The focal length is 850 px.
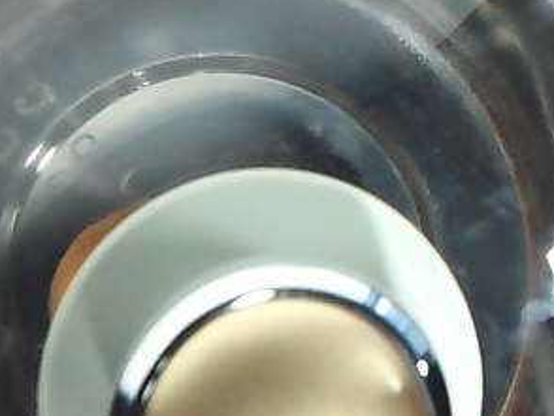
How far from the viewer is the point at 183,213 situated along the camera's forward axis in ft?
0.413

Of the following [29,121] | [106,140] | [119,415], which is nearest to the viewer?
[119,415]

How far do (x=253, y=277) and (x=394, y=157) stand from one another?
0.524ft

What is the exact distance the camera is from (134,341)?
115mm

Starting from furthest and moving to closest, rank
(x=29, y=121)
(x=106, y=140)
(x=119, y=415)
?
(x=106, y=140), (x=29, y=121), (x=119, y=415)

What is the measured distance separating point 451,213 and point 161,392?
173 mm

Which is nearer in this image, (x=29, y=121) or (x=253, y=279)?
(x=253, y=279)

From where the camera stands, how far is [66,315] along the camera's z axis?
13.5 centimetres

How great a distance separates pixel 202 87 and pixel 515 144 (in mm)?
95

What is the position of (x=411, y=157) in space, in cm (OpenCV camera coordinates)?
(4.2, -1.6, 26.6)

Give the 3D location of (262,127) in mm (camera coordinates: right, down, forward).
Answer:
(-4, -25, 265)

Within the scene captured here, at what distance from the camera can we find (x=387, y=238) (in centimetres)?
13.0

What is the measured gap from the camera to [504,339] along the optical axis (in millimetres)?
270

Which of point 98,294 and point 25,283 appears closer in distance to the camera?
point 98,294

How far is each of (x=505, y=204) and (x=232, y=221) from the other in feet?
0.529

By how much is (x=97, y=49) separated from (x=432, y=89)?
0.102 m

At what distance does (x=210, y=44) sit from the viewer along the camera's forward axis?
0.803ft

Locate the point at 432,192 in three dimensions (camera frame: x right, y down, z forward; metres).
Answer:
(0.049, -0.005, 0.267)

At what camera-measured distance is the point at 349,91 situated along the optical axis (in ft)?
0.856

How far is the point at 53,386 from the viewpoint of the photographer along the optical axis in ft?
0.448

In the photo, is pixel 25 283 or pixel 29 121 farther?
pixel 25 283

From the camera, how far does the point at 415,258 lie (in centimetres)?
13.4

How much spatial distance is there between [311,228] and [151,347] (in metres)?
0.029
